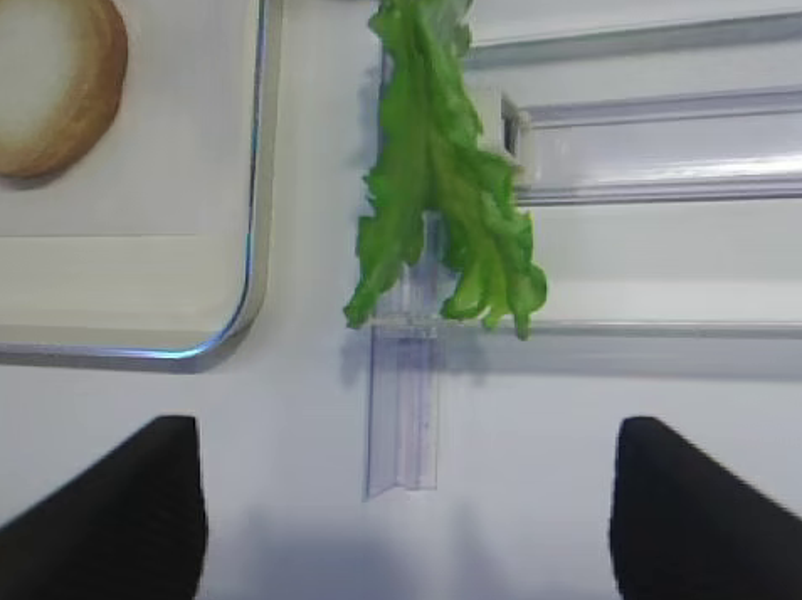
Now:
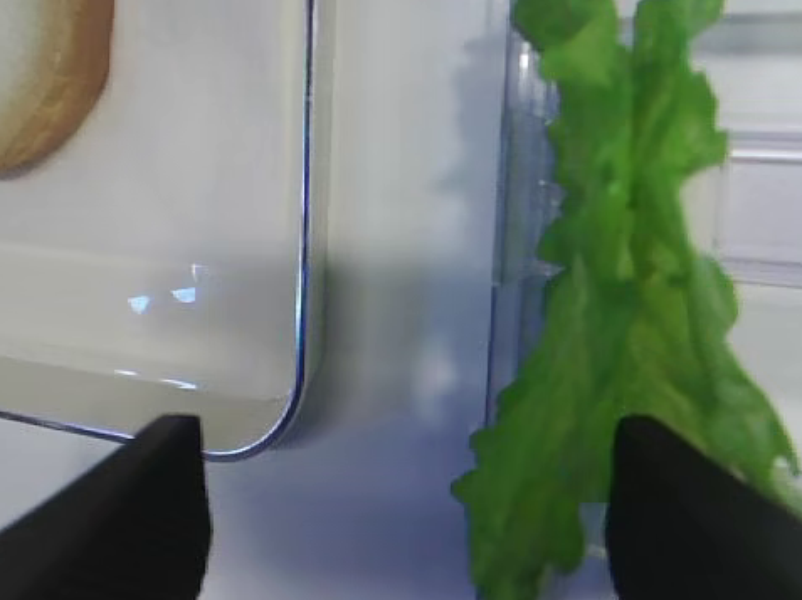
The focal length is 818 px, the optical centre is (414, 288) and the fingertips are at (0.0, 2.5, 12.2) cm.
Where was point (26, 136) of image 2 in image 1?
[55, 145]
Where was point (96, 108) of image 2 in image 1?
[108, 132]
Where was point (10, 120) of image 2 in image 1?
[45, 132]
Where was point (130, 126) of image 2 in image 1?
[133, 141]
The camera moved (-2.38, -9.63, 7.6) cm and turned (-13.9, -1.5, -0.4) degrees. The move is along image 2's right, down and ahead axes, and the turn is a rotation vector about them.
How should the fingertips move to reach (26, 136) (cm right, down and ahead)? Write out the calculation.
Match in image 1: (55, 145)
Lens distortion: small
Corrected for the turn = (55, 145) rotated by (13.9, 1.5, 0.4) degrees = (56, -73)
Shift in y = -73 - 136 = -209 px
Pixels from centre = -73 - 288 = -361 px
Depth = (focal length * move down - pixels from centre * move ahead) / shift = (818 * (-9.63) - (-361) * 7.6) / (-209) = (-7877.34 - (-2743.6)) / (-209) = -5133.74 / (-209) = 24.6 cm
Right of the camera = (x - centre x) * depth / focal length = (26 - 414) * 24.6 / 818 = -11.7 cm
Down from the camera = (y - centre y) * depth / focal length = (136 - 288) * 24.6 / 818 = -4.6 cm
Offset = (right, down, depth) - fingertips = (-11.7, -4.6, 24.6) - (0.0, 2.5, 12.2) = (-11.7, -7.1, 12.4) cm
Between the fingers? no
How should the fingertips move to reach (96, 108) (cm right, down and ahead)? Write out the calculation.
Match in image 1: (108, 132)
Lens distortion: small
Corrected for the turn = (108, 132) rotated by (13.9, 1.5, 0.4) degrees = (111, -88)
Shift in y = -88 - 108 = -196 px
Pixels from centre = -88 - 288 = -376 px
Depth = (focal length * move down - pixels from centre * move ahead) / shift = (818 * (-9.63) - (-376) * 7.6) / (-196) = (-7877.34 - (-2857.6)) / (-196) = -5019.74 / (-196) = 25.6 cm
Right of the camera = (x - centre x) * depth / focal length = (96 - 414) * 25.6 / 818 = -10.0 cm
Down from the camera = (y - centre y) * depth / focal length = (108 - 288) * 25.6 / 818 = -5.6 cm
Offset = (right, down, depth) - fingertips = (-10.0, -5.6, 25.6) - (0.0, 2.5, 12.2) = (-10.0, -8.1, 13.4) cm
Between the fingers? no
